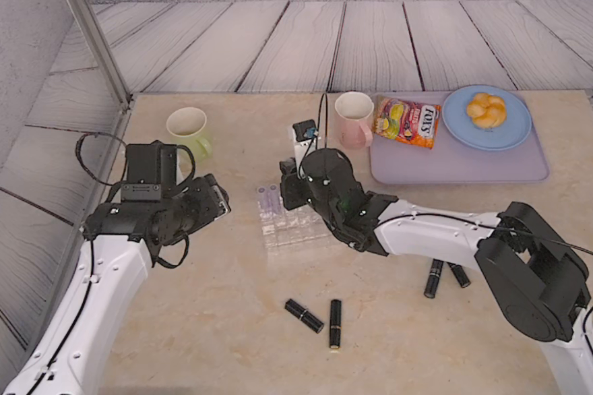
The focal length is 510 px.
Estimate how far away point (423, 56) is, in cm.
119.1
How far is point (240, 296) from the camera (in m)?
0.915
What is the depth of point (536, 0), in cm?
107.5
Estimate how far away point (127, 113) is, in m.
1.231
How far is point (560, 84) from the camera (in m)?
1.264
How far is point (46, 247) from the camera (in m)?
0.955
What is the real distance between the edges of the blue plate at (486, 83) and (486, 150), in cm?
18.1
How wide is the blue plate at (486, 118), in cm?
20.3
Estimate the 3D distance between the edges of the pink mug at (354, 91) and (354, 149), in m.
0.125
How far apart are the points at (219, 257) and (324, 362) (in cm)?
27.6
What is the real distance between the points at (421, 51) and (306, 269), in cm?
55.6
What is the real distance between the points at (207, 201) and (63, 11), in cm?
58.4
